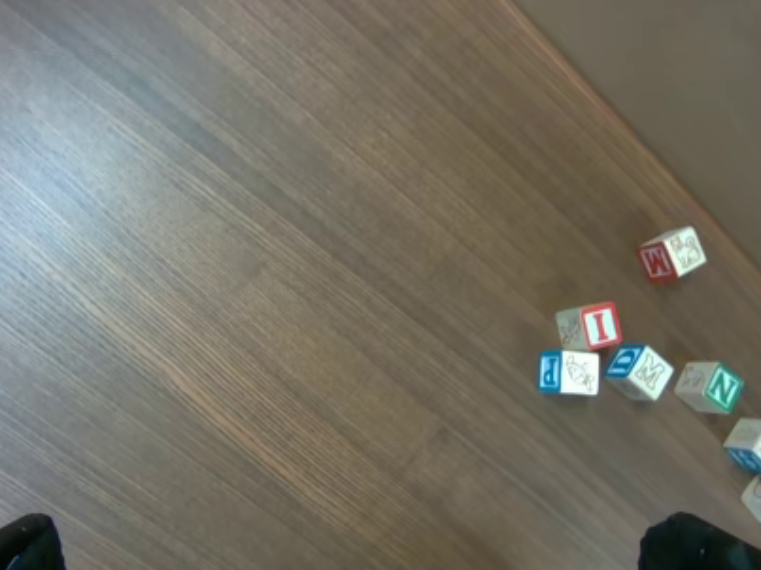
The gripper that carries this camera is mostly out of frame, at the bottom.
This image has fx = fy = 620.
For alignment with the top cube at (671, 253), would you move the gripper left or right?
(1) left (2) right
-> (2)
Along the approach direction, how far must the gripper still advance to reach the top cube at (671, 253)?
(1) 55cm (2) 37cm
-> (2)
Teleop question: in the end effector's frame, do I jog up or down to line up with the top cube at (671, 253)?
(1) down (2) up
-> (1)
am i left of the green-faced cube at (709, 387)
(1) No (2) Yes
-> (2)
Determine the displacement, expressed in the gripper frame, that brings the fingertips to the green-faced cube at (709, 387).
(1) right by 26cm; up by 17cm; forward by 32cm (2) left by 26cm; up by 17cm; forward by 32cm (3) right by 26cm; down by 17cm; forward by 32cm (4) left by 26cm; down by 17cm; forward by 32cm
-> (3)
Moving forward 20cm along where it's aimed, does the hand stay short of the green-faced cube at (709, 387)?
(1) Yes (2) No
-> (1)
